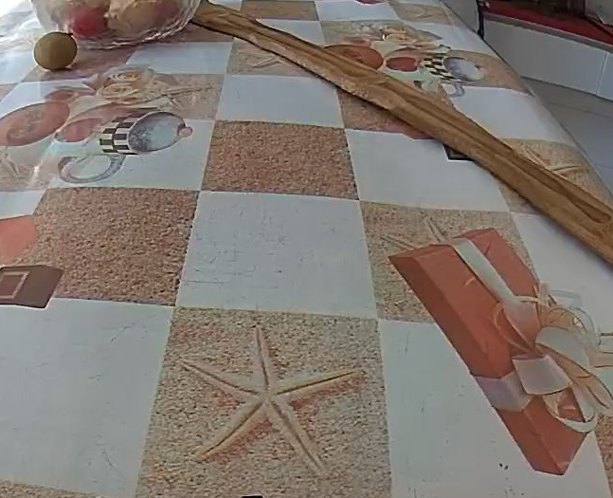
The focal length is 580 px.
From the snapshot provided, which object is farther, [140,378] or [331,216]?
[331,216]

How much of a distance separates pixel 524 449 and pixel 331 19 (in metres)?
0.377

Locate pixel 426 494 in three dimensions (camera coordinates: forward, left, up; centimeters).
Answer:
(13.1, -3.1, -5.7)

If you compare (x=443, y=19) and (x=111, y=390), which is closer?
(x=111, y=390)

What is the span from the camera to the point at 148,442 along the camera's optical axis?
0.134 metres

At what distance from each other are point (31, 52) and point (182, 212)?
0.821ft

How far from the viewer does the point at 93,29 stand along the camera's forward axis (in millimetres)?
346

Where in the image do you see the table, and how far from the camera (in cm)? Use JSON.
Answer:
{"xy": [267, 248], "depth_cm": 19.9}

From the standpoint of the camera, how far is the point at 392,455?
138 millimetres

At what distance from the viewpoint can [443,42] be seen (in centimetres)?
40.0

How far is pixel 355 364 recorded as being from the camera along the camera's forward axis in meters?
0.161

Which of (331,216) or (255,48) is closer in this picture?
(331,216)

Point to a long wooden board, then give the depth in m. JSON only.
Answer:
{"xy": [476, 144], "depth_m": 0.256}

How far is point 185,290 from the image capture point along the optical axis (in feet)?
0.589

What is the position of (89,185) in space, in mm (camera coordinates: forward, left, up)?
(224, 86, 28)

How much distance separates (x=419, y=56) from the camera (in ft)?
1.223

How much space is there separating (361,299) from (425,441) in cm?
5.3

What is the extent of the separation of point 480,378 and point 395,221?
2.98 inches

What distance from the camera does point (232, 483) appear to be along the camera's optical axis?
128 millimetres
